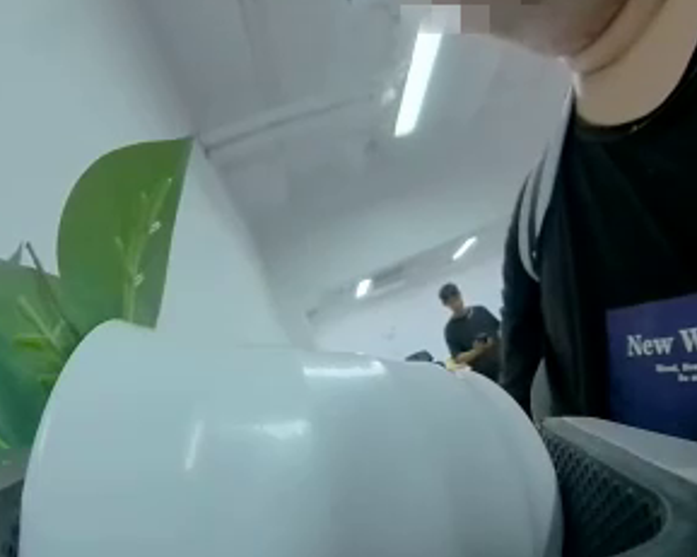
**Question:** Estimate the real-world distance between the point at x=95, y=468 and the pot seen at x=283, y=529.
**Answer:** About 3.4 centimetres.

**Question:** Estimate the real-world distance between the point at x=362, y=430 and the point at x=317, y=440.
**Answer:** About 0.9 centimetres.

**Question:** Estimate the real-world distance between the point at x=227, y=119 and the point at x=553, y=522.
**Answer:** About 263.0 centimetres.

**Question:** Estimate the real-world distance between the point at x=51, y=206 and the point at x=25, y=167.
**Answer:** About 6.9 centimetres.

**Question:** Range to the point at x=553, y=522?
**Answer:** About 7.3 centimetres.

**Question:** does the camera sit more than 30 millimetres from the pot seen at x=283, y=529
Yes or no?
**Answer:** Yes.

